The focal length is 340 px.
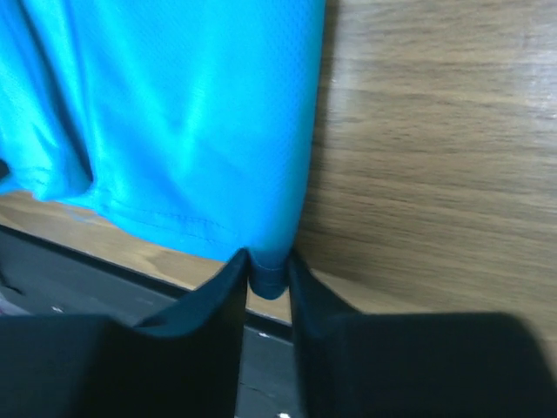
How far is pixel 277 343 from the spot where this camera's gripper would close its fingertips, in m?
0.068

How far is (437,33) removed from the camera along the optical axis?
3.34 inches

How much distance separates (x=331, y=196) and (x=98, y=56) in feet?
0.343

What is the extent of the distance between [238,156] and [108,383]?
0.305 feet

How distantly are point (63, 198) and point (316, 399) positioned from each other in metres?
0.182

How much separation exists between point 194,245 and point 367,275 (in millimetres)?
80

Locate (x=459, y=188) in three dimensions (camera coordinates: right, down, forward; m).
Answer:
(0.054, -0.007, 0.103)

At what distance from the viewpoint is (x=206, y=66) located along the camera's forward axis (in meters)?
0.114

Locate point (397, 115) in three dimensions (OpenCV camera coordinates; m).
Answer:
(0.034, -0.028, 0.100)

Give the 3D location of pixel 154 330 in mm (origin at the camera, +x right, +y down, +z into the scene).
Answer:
(-24, 23, 64)

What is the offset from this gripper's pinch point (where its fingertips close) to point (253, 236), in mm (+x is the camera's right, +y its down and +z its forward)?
(-5, -9, -12)

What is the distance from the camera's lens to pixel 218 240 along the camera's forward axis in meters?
0.152

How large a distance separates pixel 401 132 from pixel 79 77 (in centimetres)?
13.2

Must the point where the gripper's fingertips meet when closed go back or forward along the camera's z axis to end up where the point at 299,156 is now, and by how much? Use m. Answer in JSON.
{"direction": "back", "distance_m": 0.034}

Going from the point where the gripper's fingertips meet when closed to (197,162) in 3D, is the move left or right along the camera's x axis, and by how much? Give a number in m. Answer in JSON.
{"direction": "left", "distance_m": 0.027}

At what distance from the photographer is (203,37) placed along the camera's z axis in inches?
4.30

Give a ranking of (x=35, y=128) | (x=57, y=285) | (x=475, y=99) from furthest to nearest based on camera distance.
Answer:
(x=57, y=285), (x=35, y=128), (x=475, y=99)

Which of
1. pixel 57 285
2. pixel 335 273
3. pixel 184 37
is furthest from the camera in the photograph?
pixel 57 285

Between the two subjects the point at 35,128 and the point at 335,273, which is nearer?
the point at 335,273

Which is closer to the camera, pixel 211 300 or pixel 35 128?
pixel 211 300

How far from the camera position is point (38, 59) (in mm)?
147

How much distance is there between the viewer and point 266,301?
178 mm

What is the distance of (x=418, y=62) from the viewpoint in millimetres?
90

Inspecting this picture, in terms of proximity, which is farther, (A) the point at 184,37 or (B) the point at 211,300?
(A) the point at 184,37

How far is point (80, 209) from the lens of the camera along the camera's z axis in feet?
0.695

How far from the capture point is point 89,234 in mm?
225

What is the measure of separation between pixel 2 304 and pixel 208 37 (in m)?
0.470
